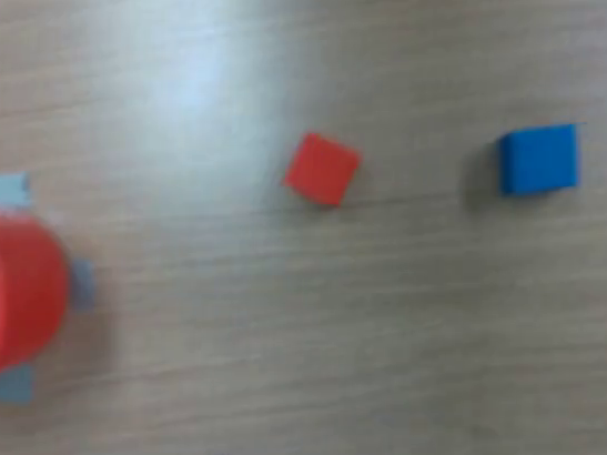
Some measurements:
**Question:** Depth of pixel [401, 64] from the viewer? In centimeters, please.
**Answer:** 31.4cm.

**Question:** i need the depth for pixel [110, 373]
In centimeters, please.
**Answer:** 33.2cm.

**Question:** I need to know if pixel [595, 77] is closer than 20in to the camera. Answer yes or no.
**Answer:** Yes.

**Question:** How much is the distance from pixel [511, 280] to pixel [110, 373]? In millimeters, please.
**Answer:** 196mm.

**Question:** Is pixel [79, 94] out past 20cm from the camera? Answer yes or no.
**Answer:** Yes.

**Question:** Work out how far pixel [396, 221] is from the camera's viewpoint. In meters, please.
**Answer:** 0.317m.

